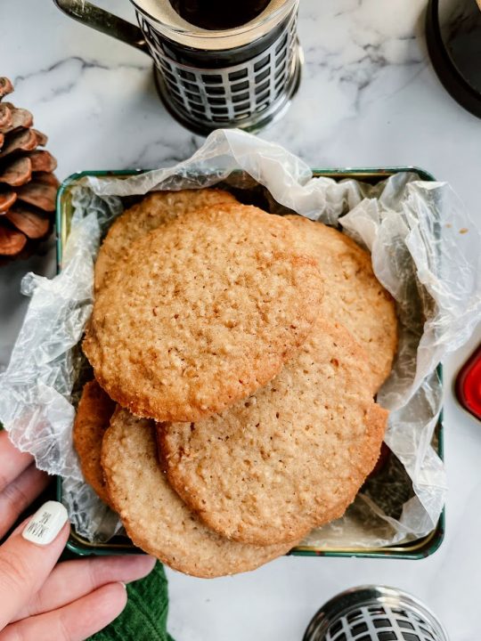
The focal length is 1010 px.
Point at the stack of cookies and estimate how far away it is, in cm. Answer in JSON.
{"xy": [232, 378], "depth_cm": 35.2}
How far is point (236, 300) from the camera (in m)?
0.360
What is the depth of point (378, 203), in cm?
40.1
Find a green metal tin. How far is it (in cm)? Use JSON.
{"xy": [299, 551], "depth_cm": 39.3}
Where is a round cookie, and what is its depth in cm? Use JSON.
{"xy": [202, 312], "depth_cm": 36.3}
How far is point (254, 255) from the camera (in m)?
0.366
